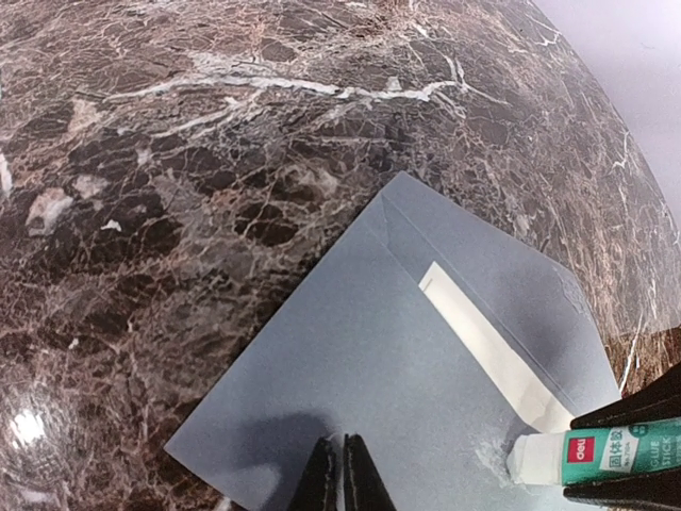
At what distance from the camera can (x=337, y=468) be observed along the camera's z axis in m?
0.095

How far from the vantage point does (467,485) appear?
108 mm

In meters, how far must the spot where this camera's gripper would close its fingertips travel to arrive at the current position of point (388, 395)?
0.026

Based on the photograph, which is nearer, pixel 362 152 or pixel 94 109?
pixel 94 109

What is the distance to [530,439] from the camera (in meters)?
0.117

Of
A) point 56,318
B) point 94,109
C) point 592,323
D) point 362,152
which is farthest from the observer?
point 592,323

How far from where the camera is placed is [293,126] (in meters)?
0.131

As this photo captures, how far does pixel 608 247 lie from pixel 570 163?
0.224ft

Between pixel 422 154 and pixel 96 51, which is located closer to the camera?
pixel 96 51

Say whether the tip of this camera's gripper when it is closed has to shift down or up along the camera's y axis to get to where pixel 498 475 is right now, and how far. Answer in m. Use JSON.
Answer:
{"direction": "down", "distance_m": 0.030}

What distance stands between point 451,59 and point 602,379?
0.215 metres

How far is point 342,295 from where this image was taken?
11.6cm

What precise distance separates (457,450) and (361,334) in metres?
0.056

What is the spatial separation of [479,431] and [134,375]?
0.383 ft

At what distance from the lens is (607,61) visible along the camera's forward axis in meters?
0.389

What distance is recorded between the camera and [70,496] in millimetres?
64

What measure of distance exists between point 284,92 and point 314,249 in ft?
0.219

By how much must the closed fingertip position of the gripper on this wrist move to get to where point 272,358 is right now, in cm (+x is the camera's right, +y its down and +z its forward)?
(-1.9, -2.5, 0.8)

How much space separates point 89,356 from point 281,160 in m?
0.087

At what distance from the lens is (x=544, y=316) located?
15.4cm

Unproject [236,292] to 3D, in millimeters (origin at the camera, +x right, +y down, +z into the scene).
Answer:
(-27, 10, 103)

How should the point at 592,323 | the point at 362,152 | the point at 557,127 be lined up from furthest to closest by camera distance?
the point at 557,127 > the point at 592,323 > the point at 362,152

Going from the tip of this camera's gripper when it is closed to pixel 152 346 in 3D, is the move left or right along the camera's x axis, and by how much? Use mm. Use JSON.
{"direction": "left", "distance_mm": 51}

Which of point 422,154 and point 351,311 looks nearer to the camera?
point 351,311

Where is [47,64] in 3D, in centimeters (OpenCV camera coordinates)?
(-10.9, -7.4, 9.6)

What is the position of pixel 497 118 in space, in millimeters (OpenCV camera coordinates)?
(101, -84, 196)

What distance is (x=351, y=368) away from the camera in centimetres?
10.8
